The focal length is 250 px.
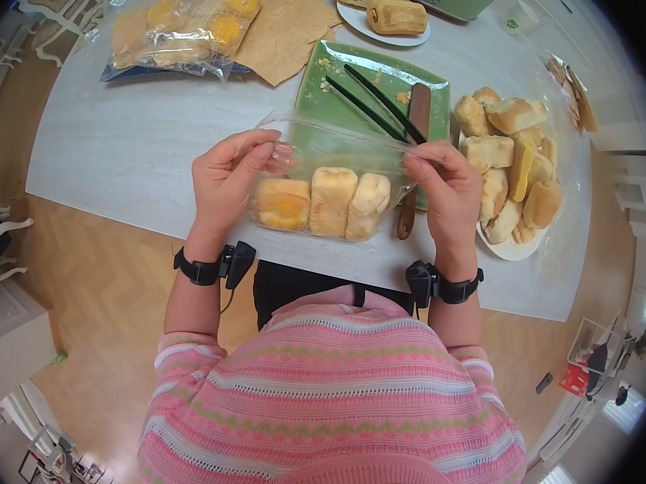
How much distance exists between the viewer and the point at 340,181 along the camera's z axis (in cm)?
26.0

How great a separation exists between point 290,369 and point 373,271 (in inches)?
8.08

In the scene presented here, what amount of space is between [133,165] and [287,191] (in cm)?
27.6

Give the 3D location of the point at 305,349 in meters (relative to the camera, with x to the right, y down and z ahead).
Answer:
(-0.015, 0.102, 0.218)

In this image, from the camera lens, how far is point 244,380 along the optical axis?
19.2cm

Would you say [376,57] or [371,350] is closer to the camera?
[371,350]

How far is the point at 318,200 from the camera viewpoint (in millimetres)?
272

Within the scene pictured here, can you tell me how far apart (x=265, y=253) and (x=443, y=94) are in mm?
384

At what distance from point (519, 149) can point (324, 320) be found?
365mm

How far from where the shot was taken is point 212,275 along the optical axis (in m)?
0.29

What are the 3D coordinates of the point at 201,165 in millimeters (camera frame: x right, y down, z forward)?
(-116, -75, 211)

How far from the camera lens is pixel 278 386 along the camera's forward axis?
0.19m

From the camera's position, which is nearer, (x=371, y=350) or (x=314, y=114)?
(x=371, y=350)

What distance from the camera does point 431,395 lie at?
0.576 ft

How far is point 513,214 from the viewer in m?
0.32

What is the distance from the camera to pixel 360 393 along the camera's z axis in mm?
177

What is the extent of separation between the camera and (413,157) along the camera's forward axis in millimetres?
217

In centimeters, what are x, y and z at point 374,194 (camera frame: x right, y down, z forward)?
(5.6, -5.1, 25.8)

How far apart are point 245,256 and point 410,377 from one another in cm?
24.3

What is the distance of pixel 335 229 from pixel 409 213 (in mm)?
103
